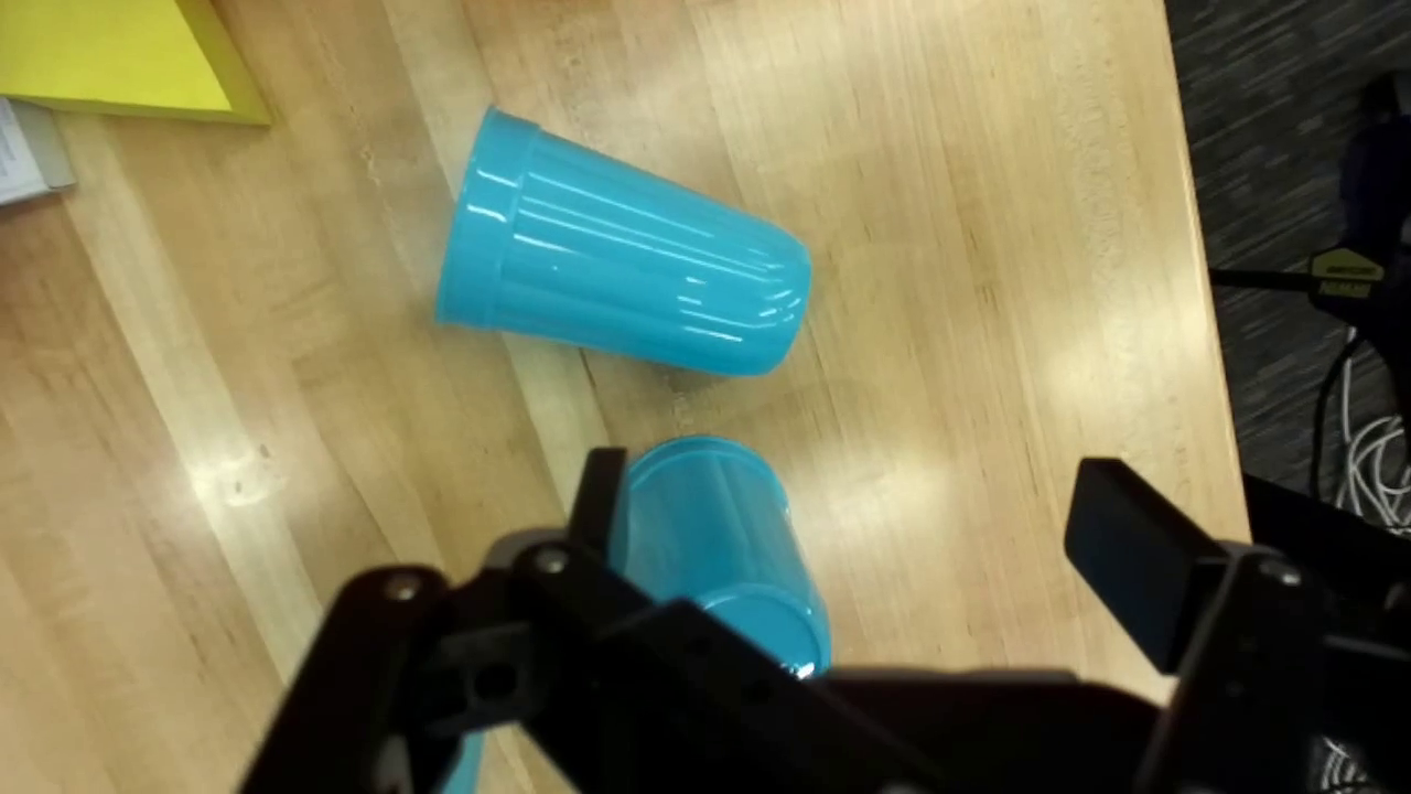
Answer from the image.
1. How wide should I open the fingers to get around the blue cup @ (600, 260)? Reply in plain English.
The blue cup @ (600, 260) has a width of 2.4 inches.
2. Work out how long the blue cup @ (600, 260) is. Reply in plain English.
Taking its longest dimension, the blue cup @ (600, 260) measures about 4.7 inches.
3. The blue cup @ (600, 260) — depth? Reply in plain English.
From the lens, the blue cup @ (600, 260) is about 10.1 inches away.
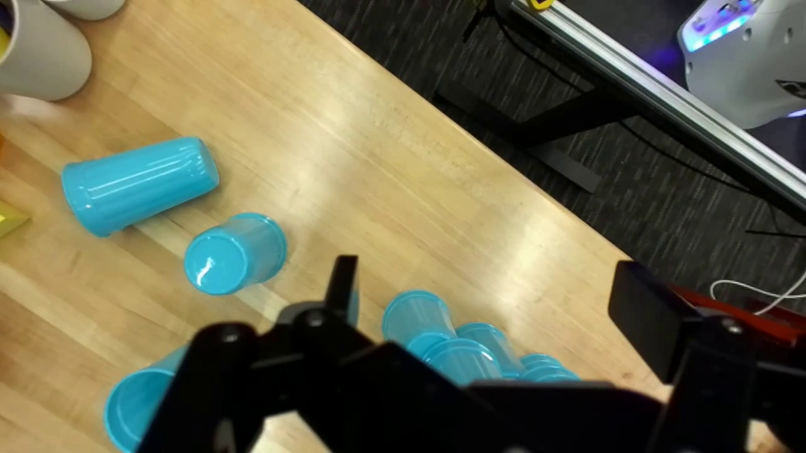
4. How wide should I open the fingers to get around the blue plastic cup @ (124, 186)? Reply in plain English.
The blue plastic cup @ (124, 186) has a width of 2.5 inches.
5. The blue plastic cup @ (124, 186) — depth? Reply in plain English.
From the lens, the blue plastic cup @ (124, 186) is about 16.4 inches away.
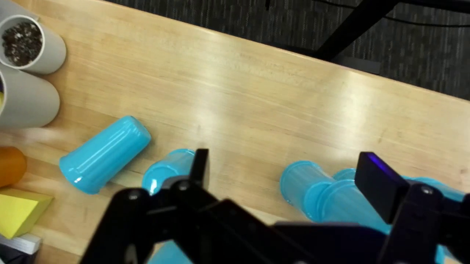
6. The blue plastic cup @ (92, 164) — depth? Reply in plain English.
From the lens, the blue plastic cup @ (92, 164) is about 15.1 inches away.
